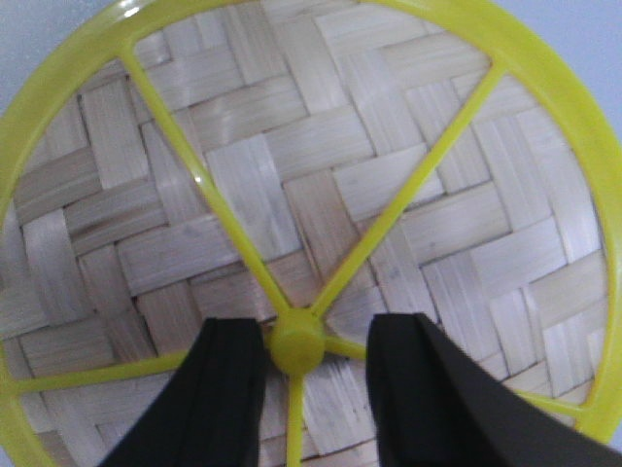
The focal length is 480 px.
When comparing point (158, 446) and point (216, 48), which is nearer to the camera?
point (158, 446)

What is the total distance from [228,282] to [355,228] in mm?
39

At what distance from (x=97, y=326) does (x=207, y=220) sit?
1.84 inches

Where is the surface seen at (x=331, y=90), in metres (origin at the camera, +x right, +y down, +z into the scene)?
(0.007, -0.038, 0.138)

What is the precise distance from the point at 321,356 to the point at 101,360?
6.8 centimetres

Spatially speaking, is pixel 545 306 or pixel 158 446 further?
pixel 545 306

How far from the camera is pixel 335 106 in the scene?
0.137 m

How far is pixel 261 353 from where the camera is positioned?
0.343 ft

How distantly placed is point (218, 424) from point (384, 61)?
10.8 centimetres

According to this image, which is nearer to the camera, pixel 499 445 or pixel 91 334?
pixel 499 445

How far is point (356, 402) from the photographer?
0.455 ft

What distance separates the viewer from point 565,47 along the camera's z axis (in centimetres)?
16.5

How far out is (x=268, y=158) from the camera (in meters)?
0.136

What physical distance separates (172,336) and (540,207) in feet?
0.376

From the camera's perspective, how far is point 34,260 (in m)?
0.147

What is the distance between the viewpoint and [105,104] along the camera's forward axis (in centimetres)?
14.4

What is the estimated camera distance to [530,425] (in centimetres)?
7.1

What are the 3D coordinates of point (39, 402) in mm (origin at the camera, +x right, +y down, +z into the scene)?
(-85, 57, 152)

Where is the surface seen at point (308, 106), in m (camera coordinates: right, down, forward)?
(0.000, -0.033, 0.137)

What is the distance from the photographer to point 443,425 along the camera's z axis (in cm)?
7.9
